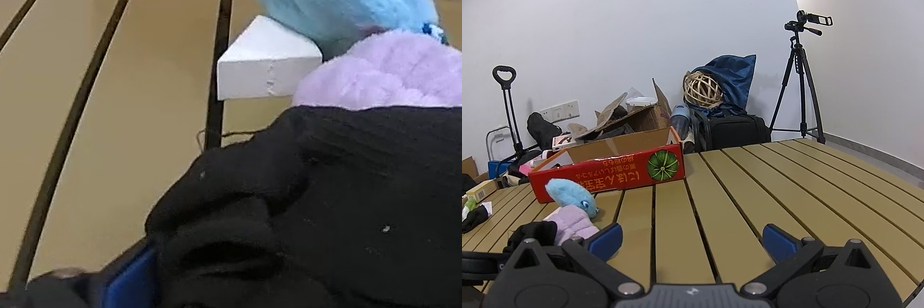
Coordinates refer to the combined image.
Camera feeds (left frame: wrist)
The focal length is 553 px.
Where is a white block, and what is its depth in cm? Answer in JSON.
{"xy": [264, 67], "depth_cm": 22.6}
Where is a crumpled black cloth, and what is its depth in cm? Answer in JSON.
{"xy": [334, 229], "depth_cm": 12.2}
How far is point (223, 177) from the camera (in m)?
0.130
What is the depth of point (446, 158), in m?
0.124
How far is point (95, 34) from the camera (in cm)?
26.9
